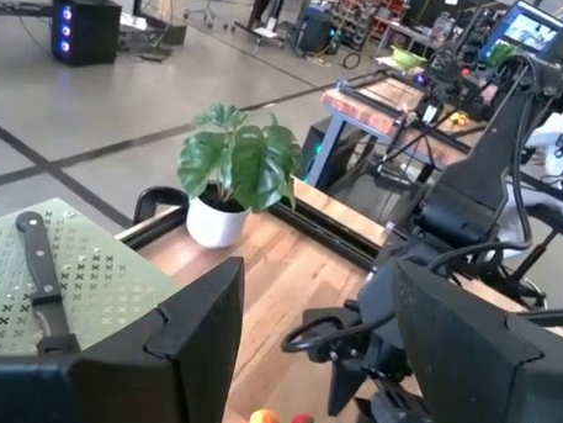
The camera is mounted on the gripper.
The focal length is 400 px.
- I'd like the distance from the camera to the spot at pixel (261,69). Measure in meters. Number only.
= 4.90
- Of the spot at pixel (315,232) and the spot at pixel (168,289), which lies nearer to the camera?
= spot at pixel (168,289)
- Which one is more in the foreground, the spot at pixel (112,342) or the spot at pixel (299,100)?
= spot at pixel (112,342)
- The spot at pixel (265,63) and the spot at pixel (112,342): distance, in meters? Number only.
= 5.50
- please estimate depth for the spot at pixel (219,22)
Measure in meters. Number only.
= 5.52
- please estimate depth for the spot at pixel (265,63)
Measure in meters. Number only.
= 5.21
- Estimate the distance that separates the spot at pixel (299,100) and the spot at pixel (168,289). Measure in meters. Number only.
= 4.24
